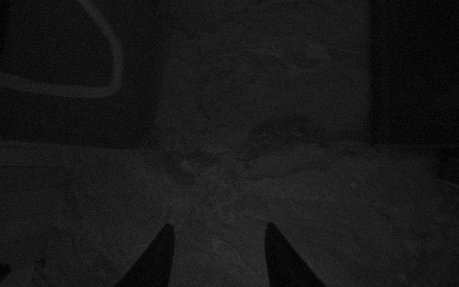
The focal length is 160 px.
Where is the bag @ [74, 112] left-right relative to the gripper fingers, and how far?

Left 21.0cm.

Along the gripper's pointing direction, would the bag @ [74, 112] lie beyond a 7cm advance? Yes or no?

Yes.

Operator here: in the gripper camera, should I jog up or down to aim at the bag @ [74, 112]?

Up.

